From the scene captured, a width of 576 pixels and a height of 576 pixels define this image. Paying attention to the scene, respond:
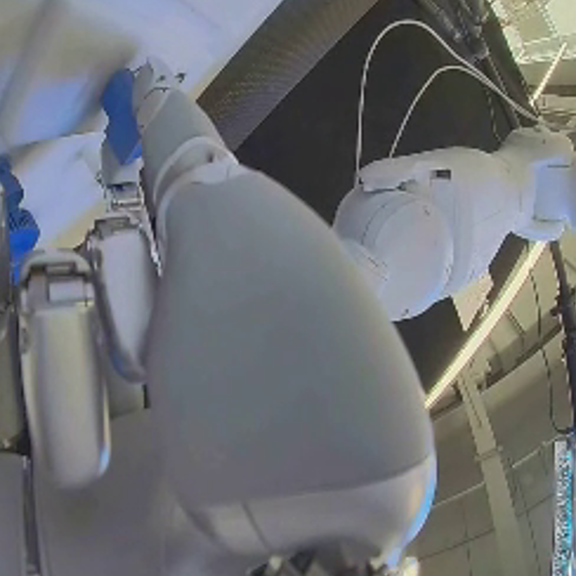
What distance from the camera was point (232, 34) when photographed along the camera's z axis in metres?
0.165

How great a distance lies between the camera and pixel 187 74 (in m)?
0.150

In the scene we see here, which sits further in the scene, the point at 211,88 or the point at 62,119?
the point at 211,88

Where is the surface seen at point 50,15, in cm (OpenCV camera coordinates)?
(-6.3, -6.0, 5.6)

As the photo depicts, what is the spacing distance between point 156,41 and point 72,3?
5.2 cm

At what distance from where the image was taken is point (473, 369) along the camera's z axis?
266.5 centimetres

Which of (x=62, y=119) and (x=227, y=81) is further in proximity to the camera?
(x=227, y=81)

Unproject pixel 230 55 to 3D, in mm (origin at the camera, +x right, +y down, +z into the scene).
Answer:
(-36, -131, 197)

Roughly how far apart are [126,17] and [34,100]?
0.133 ft

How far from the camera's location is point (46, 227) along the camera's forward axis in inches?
6.84

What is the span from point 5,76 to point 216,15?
10.0 centimetres

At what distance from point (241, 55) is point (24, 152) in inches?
6.99

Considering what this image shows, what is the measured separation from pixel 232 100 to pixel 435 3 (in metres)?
0.538

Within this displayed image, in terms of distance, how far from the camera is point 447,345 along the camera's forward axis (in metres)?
1.219

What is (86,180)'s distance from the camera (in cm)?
17.2

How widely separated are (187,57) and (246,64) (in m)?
0.128

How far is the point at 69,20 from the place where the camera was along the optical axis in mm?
62

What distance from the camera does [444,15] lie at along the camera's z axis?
52.2cm

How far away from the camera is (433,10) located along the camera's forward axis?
0.517m

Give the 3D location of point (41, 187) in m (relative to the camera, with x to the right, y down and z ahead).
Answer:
(-0.129, -0.039, 0.129)
